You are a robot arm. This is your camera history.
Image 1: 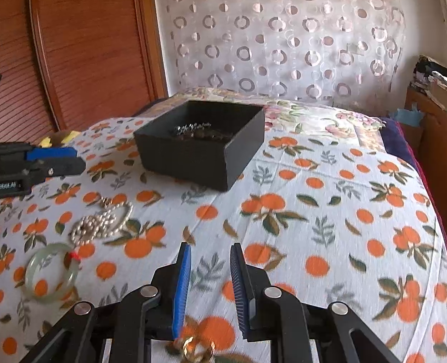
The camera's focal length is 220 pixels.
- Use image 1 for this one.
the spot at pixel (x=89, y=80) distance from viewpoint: 85 centimeters
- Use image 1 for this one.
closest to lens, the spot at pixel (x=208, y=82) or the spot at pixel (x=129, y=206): the spot at pixel (x=129, y=206)
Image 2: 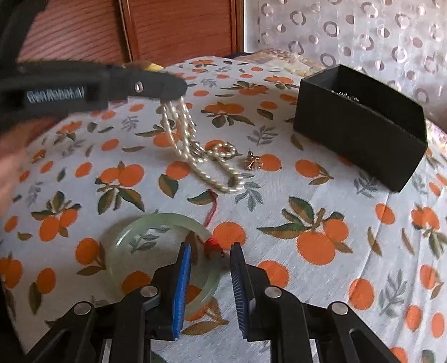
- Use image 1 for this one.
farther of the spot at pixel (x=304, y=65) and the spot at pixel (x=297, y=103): the spot at pixel (x=304, y=65)
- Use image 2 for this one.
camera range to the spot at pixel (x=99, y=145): 21 centimeters
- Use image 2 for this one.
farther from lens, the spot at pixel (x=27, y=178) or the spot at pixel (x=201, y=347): the spot at pixel (x=27, y=178)
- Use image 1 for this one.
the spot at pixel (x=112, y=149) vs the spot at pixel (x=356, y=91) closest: the spot at pixel (x=112, y=149)
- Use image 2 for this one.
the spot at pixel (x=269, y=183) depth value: 17 centimeters
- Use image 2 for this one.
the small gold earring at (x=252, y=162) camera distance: 18 centimeters
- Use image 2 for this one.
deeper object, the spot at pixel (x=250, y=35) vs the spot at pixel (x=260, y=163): the spot at pixel (x=250, y=35)
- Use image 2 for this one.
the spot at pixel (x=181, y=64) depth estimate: 39 centimeters
